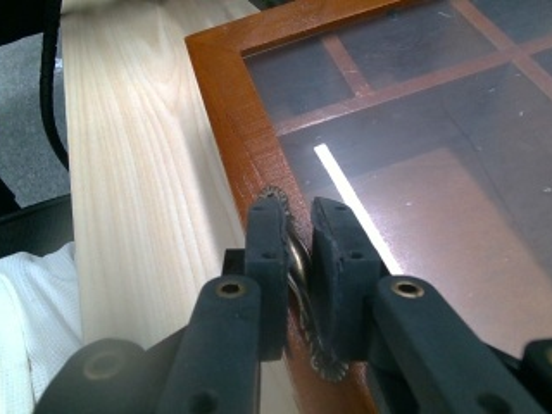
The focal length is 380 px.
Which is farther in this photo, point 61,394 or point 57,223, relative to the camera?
point 57,223

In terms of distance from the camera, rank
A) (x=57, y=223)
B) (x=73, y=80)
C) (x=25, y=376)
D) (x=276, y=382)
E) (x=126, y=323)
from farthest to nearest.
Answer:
(x=57, y=223) → (x=73, y=80) → (x=25, y=376) → (x=126, y=323) → (x=276, y=382)

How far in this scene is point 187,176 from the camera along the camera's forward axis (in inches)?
8.37

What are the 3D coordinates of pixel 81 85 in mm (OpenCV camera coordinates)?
(-138, -87, 261)

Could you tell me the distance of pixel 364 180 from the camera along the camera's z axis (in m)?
0.18

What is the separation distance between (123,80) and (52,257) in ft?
0.49

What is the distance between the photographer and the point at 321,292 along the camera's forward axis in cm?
8.8

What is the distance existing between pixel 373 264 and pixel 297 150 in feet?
0.36

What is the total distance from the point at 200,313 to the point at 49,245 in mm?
360

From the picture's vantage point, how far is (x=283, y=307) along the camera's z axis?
8.0cm

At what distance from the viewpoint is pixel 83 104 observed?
9.93 inches

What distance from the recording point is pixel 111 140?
233mm

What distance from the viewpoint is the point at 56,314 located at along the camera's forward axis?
0.831ft

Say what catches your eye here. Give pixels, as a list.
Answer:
- small metal latch [295, 259]

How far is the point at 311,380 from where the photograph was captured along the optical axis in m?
0.09

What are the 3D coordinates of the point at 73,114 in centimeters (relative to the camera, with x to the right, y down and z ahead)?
(-13.7, -6.3, 24.8)

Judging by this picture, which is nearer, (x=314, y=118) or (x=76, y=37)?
(x=314, y=118)

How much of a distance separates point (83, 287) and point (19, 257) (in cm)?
16.0
